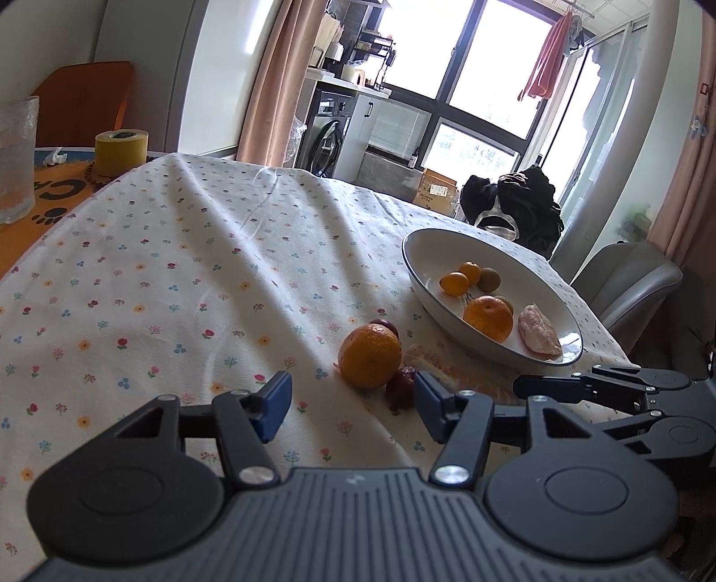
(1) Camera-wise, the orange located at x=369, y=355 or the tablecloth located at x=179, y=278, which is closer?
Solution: The orange is the nearer one.
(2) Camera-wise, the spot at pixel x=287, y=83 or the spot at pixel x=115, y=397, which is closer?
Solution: The spot at pixel x=115, y=397 is the nearer one.
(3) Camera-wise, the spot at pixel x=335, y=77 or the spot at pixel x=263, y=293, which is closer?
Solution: The spot at pixel x=263, y=293 is the nearer one.
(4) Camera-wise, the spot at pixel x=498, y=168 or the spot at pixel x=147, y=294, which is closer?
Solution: The spot at pixel x=147, y=294 is the nearer one.
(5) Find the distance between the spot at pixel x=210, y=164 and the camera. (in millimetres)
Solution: Roughly 433mm.
